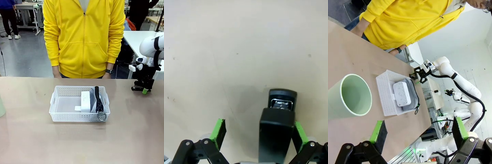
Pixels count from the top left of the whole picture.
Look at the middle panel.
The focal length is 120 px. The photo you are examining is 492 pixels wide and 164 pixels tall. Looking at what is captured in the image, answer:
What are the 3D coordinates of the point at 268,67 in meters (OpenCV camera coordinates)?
(0.026, -0.018, 0.144)

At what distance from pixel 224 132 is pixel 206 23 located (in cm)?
14.9

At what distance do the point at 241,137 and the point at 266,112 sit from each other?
99 millimetres

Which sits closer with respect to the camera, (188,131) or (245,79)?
(245,79)

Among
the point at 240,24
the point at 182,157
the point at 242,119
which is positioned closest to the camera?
the point at 182,157

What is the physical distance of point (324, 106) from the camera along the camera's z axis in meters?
0.129

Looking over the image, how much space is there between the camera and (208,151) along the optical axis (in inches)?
3.20

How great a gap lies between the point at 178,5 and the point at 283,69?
0.708 ft

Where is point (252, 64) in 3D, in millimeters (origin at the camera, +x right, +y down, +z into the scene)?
(8, -21, 149)

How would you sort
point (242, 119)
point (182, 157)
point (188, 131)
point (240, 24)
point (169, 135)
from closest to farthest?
point (182, 157) < point (240, 24) < point (242, 119) < point (188, 131) < point (169, 135)

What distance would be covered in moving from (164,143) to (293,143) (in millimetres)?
341

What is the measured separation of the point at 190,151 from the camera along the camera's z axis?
8.1cm

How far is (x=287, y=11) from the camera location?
0.413 feet

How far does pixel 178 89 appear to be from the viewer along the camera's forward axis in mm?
200

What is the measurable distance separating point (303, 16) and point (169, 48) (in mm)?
224

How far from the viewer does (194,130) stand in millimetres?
205

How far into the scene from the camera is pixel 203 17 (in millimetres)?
161

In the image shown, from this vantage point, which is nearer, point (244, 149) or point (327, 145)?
point (327, 145)

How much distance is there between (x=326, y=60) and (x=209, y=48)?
153mm

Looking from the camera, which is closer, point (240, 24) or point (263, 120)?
point (263, 120)

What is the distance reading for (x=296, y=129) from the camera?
0.366 feet

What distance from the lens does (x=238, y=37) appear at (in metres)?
0.149

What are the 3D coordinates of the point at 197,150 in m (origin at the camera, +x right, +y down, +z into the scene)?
(-0.040, 0.056, 0.086)
